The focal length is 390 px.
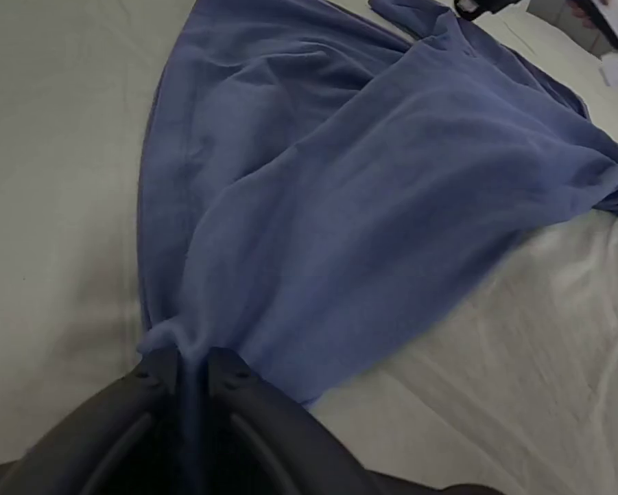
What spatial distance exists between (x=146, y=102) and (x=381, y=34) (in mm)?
222

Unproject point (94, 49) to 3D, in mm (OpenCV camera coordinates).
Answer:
(-136, -131, 205)

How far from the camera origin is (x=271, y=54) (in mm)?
241

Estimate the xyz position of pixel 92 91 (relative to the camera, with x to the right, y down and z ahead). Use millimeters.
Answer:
(-124, -91, 190)

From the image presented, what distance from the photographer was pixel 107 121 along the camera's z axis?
184 millimetres

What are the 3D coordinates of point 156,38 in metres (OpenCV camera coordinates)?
(-0.101, -0.147, 0.229)

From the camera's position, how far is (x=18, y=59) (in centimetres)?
17.9

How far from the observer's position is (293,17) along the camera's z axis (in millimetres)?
283

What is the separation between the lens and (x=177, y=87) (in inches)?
8.18

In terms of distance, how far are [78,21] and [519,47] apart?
65.1 cm

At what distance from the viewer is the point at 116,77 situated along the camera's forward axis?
0.658 feet

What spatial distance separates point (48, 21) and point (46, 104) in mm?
101

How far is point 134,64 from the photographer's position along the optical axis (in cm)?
21.0

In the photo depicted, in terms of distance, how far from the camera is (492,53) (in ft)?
1.295

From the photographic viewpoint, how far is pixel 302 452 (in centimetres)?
7.0
